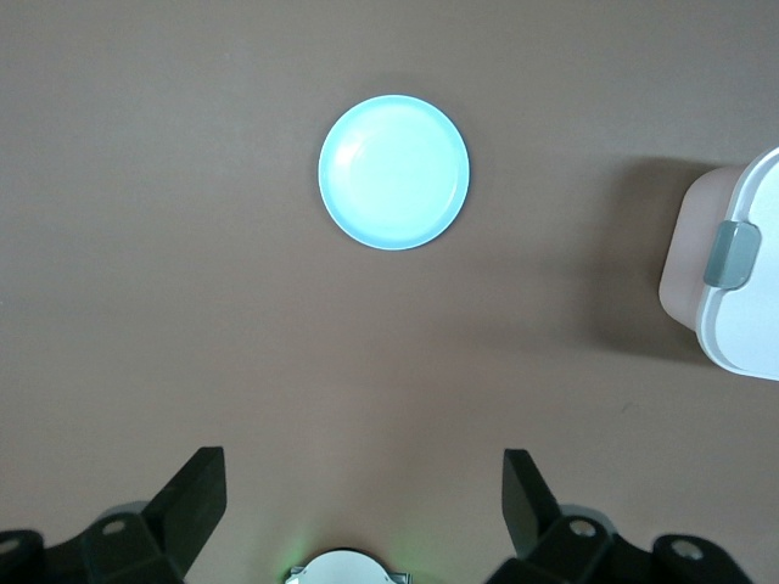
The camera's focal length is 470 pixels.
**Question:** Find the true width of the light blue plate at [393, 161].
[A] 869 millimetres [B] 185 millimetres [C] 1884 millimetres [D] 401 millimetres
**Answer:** B

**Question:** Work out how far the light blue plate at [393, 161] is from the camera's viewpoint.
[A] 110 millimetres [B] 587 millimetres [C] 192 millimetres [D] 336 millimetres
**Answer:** B

